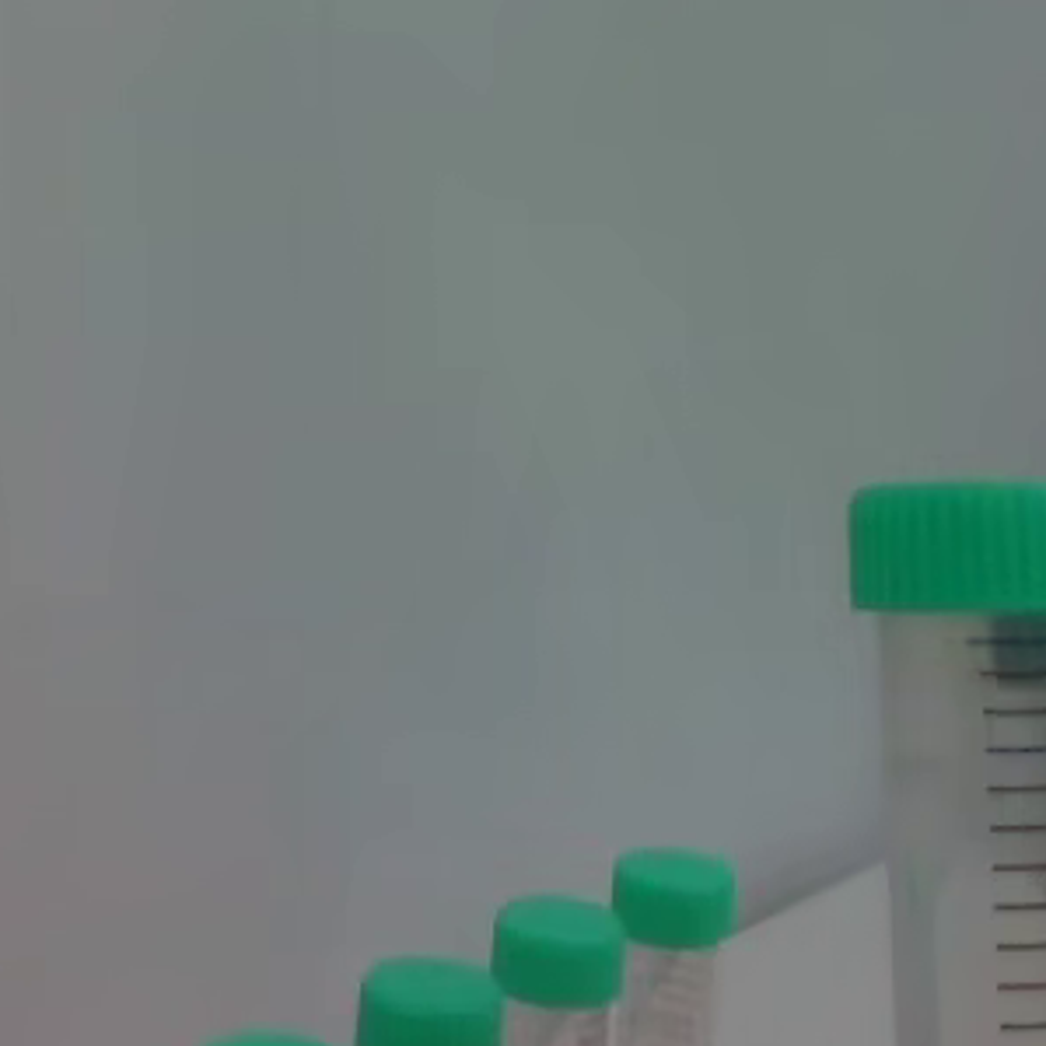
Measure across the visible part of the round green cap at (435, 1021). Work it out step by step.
True span ≈ 2.3 cm
Endpoints: (358, 1021), (502, 1021)
Span in the image = 502 - 358 = 144 px
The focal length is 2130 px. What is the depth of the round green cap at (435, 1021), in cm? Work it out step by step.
Depth = focal length × true span / span in the image = 2130 × 2.3 / 144 = 34.0 cm
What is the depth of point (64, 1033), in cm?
51.9
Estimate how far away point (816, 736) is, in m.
0.792
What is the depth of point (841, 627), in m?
0.795
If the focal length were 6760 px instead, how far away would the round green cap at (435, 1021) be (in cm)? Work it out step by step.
Depth = focal length × true span / span in the image = 6760 × 2.3 / 144 = 108.0 cm
